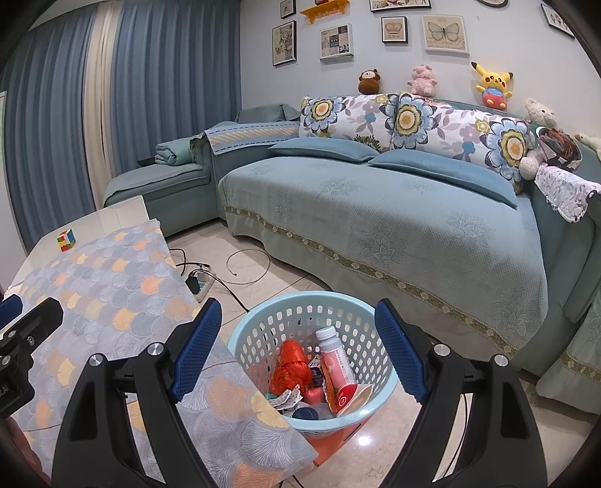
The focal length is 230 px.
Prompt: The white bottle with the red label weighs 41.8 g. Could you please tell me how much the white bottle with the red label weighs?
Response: The white bottle with the red label weighs 41.8 g.

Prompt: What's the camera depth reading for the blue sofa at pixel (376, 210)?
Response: 63 cm

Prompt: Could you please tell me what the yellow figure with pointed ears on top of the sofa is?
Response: A Pikachu toy

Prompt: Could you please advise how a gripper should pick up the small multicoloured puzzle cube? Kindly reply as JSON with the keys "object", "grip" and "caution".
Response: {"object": "puzzle cube", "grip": "close the jaws gently on two opposite faces", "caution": "avoid twisting, as the layers can turn"}

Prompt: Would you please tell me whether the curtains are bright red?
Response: No, they're blue-grey.

